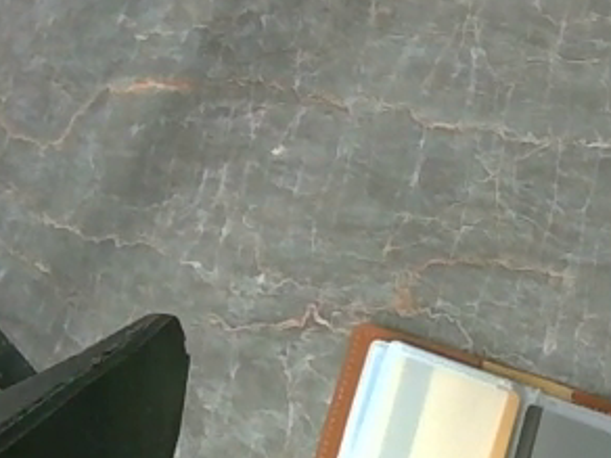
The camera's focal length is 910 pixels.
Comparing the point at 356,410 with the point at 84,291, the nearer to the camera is the point at 356,410.
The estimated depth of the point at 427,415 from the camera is 31 centimetres.
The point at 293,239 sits 39 centimetres from the camera.
